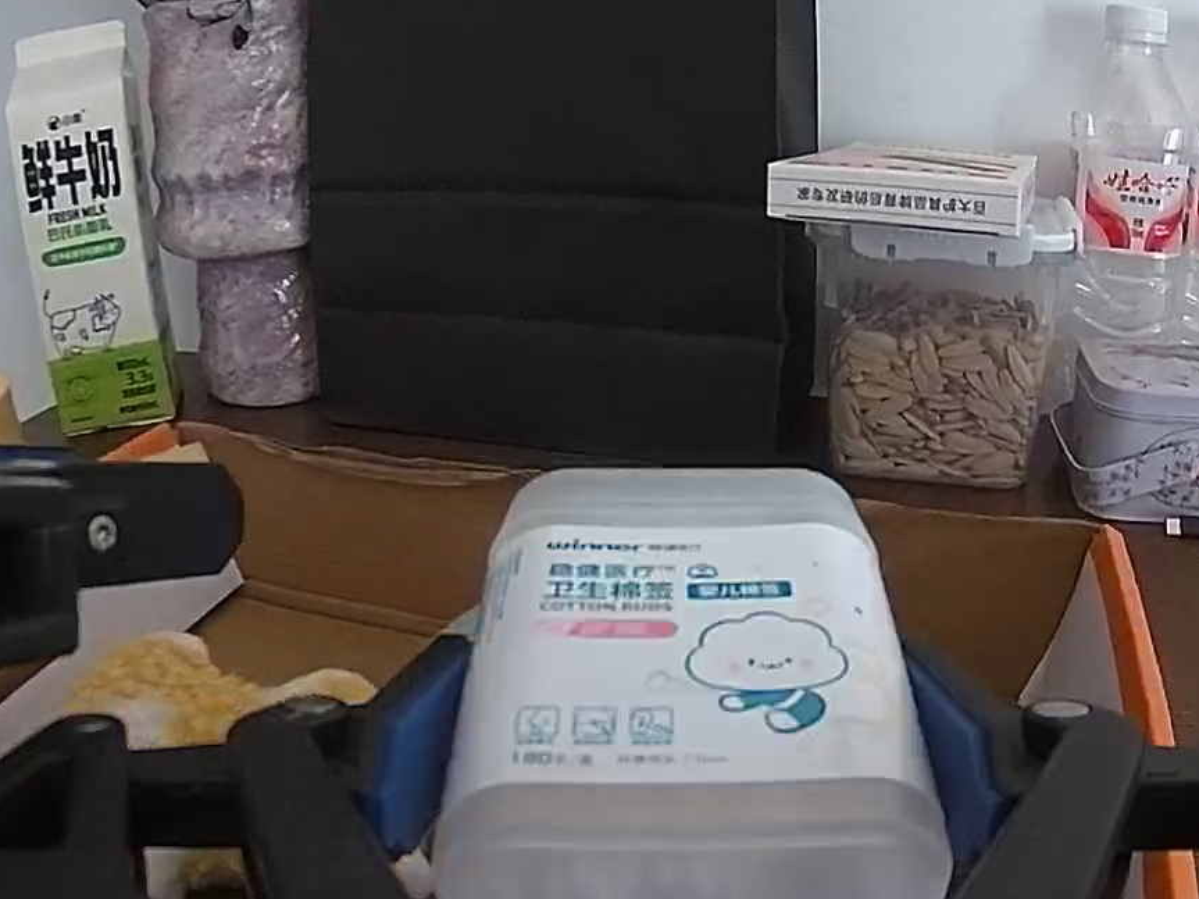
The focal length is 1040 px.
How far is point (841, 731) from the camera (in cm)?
11.0
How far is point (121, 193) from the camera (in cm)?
49.8
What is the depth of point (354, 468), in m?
0.334
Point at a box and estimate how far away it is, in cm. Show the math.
Location: (944, 323)
Edge pixels: (828, 350), (1053, 342)
Size in the image = √((1053 − 828)² + (350 − 342)²) = 225 px
Actual size ≈ 10.1 cm
Distance = focal length × actual size ÷ size in the image = 1040 × 10.1 ÷ 225 = 46.7 cm
